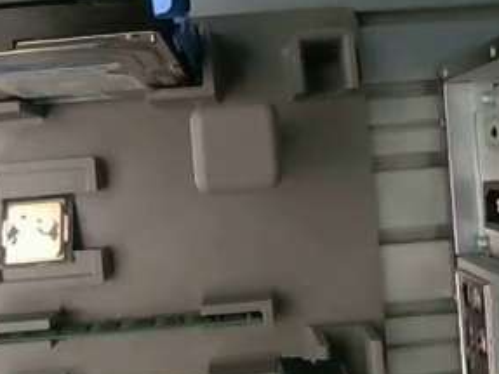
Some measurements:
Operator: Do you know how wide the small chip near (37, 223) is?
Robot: Looks like 3.4 cm.
